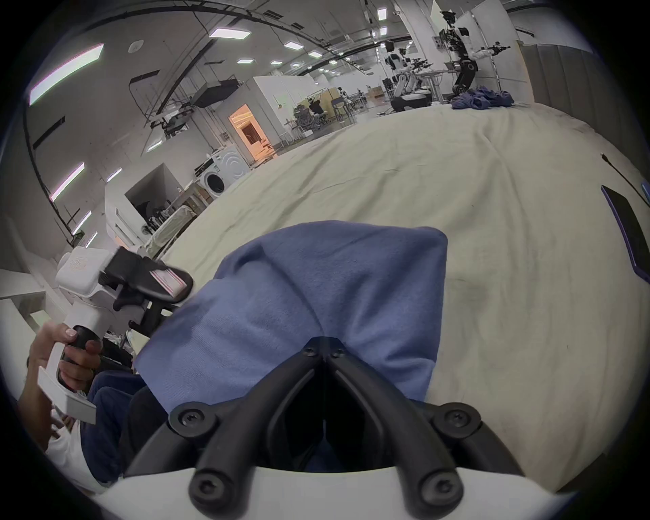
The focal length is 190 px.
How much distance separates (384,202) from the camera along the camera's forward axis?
0.679 ft

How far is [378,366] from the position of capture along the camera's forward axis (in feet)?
0.267

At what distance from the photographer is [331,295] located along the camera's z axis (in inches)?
4.21

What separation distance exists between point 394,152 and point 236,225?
363mm

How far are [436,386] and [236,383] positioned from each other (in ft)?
0.384

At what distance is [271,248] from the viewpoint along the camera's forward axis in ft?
0.450

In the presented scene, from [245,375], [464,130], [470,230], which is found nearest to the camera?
[245,375]

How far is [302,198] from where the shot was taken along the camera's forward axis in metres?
0.320

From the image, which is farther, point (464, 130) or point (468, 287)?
point (464, 130)

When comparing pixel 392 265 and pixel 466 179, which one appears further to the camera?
pixel 466 179

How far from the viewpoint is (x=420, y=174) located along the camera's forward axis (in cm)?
22.0

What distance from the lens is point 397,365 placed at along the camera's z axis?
0.079m

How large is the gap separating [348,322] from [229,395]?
9.0cm

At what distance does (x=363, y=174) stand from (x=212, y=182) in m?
3.117

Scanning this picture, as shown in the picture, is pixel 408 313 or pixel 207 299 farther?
pixel 207 299

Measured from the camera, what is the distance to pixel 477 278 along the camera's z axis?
0.103m

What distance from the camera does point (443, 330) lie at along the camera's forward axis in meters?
0.088

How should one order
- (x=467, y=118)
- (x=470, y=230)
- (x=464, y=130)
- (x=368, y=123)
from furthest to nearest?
(x=368, y=123)
(x=467, y=118)
(x=464, y=130)
(x=470, y=230)

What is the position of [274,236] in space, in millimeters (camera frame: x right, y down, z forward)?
(-38, -18, 143)

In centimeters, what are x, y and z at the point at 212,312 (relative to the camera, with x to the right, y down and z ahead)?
(-8.6, 4.0, 12.8)

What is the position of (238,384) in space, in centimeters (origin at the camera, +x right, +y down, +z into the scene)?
(-5.4, 7.8, 9.6)

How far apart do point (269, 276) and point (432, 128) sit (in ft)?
1.617

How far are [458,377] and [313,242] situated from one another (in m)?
0.120
